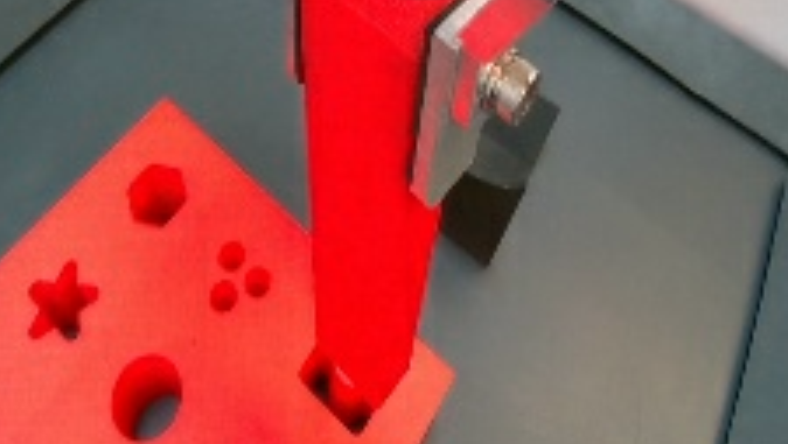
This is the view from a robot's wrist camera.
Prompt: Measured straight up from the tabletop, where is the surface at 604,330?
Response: 0.0 cm.

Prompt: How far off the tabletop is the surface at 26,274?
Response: 4.9 cm.

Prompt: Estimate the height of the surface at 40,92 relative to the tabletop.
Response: 0.0 cm.

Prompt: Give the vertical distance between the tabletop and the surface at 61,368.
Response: 4.9 cm.

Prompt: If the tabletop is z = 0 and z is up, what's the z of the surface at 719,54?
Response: 3.4 cm.

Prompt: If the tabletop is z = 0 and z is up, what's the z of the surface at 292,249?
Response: 4.8 cm.

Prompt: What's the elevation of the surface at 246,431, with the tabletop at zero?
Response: 4.8 cm.

